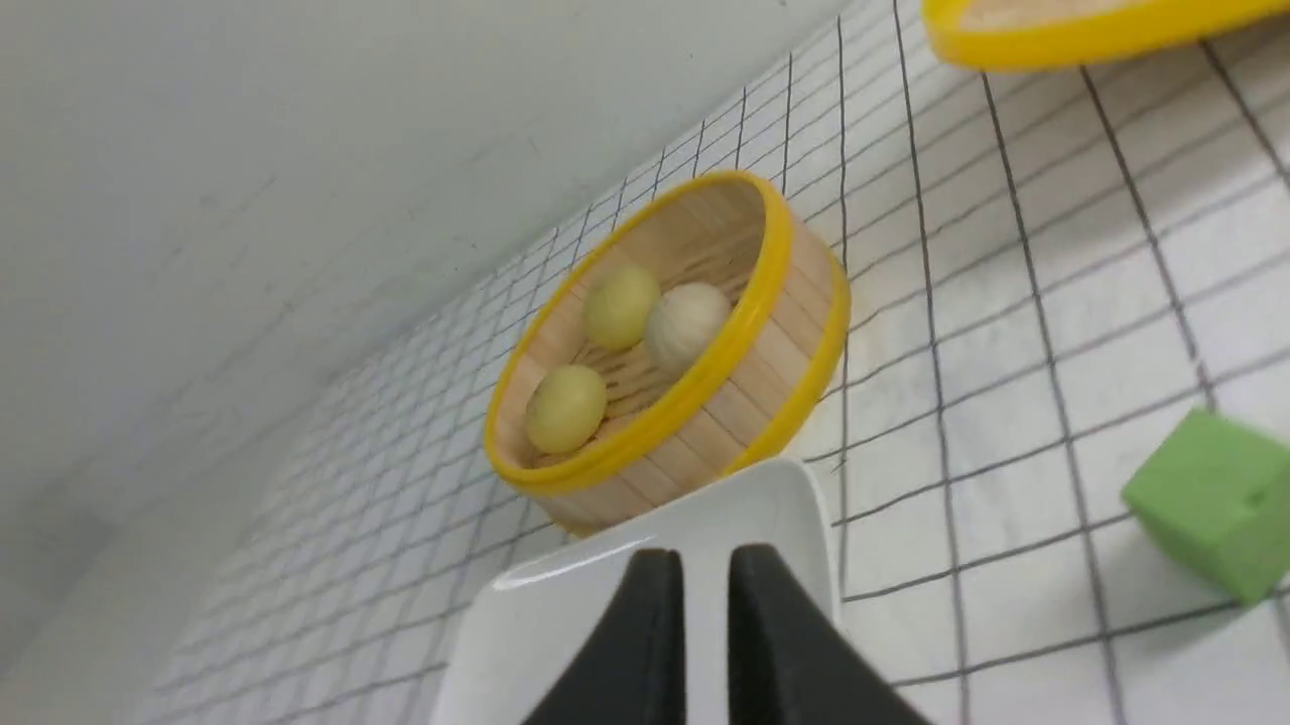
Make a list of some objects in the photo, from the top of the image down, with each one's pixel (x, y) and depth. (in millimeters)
pale yellow ball: [616, 312]; 555 mm
pale yellow ball: [568, 405]; 518 mm
round wooden steamer basket: [660, 440]; 421 mm
green block: [1214, 495]; 250 mm
white plastic container: [519, 634]; 473 mm

